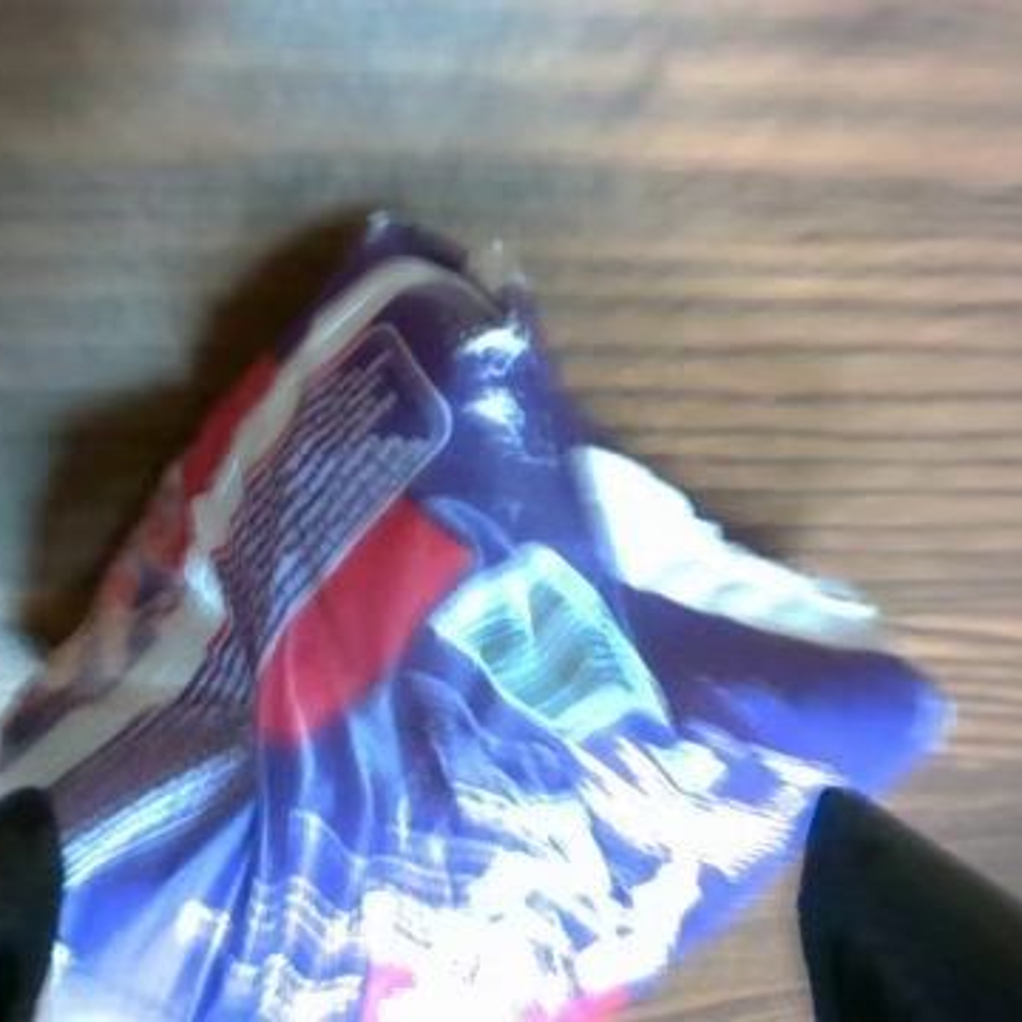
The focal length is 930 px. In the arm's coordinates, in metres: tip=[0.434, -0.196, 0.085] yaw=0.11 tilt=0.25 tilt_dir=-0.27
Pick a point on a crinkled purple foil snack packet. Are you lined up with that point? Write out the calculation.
Crinkled purple foil snack packet: at (441, 725)
Where the gripper would land: (362, 670)
Offset right in the image ≈ 0.010 m
Offset up in the image ≈ -0.010 m
Image right, in the arm's axes = (cos(yaw), sin(yaw)) = (cos(0.11), sin(0.11)) = (0.994, 0.110)
Image up, in the arm's axes = (-sin(yaw), cos(yaw)) = (-0.110, 0.994)
Move = offset right × image right + offset up × image up = 0.010 × (0.994, 0.110) + (-0.010) × (-0.110, 0.994) = (0.011, -0.009) m
Goal = tip + move = (0.434, -0.196) + (0.011, -0.009) = (0.445, -0.205) m
Distance to move = √(0.011² + (-0.009)²) = 0.014 m
Lined up (within 0.02 m)? 0.014 < 0.02, so yes
